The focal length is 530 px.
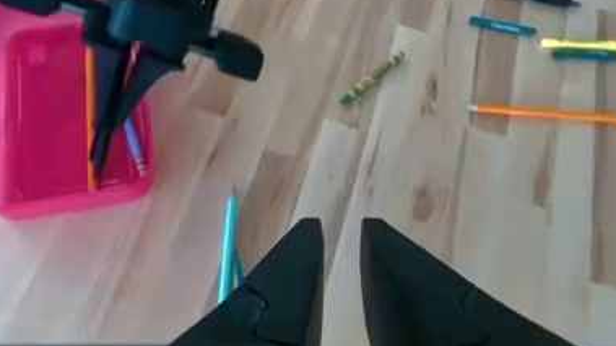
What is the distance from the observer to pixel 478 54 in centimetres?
56.3

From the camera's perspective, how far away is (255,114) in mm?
498

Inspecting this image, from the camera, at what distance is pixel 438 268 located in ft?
0.271

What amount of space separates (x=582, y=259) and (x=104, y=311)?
409 millimetres

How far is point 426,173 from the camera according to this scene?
493 mm

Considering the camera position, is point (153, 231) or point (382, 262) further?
point (153, 231)

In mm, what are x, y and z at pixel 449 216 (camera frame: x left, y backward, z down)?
(-127, -477, 39)

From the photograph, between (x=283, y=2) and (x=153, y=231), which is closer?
(x=153, y=231)

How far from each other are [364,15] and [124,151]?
291 millimetres

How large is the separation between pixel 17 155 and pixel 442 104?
1.310 ft

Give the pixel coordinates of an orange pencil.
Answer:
(90, 103)

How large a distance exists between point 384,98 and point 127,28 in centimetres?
27.1

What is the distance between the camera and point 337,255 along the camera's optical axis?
1.473 feet

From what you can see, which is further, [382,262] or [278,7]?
[278,7]

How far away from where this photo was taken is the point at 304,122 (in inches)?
19.72

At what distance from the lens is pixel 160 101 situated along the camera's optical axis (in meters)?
0.492

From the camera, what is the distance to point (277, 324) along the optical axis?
0.213 ft

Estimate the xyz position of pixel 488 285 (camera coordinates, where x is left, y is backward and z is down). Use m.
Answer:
(-0.154, -0.454, 0.095)
